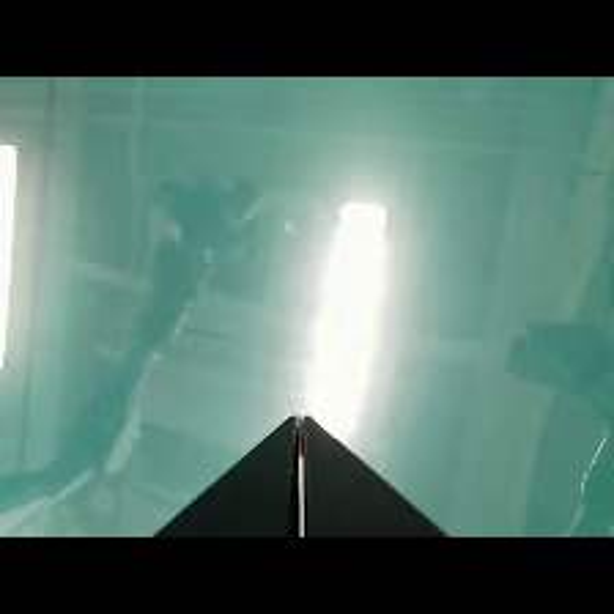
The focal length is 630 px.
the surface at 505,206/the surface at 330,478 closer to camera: the surface at 330,478
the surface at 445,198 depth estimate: 37 cm
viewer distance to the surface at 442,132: 37 cm
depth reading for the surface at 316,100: 40 cm
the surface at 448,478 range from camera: 39 cm
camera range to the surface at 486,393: 37 cm
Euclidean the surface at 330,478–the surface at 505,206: 28 cm
